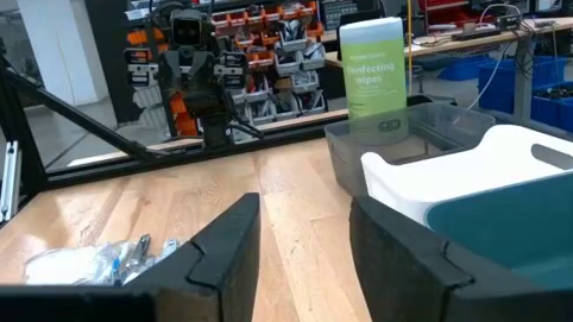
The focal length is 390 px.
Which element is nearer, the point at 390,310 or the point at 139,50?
the point at 390,310

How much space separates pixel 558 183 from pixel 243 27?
6.969 feet

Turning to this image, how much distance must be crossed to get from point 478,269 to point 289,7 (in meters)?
2.325

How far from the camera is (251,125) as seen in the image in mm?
801

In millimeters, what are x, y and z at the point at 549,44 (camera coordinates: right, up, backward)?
(2034, 905, -3040)

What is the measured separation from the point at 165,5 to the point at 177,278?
623mm

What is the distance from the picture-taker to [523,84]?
278.4 cm

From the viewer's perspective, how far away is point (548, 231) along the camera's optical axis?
347 mm

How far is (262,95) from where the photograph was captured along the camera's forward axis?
2410 mm

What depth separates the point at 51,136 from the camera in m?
3.526

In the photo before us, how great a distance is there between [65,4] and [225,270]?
5.391m

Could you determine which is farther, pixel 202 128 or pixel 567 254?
pixel 202 128

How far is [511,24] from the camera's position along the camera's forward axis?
255.0 cm

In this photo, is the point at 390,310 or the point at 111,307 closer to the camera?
the point at 111,307

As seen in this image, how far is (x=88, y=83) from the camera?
4.649 metres

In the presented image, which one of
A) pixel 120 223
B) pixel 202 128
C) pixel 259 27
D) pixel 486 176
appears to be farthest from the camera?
pixel 259 27

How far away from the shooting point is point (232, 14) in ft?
7.407

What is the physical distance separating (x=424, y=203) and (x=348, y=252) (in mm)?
118

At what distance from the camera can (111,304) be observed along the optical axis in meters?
0.035

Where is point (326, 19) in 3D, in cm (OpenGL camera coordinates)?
(36.9, 132.5, -357.5)

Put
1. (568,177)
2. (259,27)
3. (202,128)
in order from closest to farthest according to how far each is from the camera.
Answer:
1. (568,177)
2. (202,128)
3. (259,27)

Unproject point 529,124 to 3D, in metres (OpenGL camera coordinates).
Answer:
(1.707, 0.263, -2.786)

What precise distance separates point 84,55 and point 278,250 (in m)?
4.971
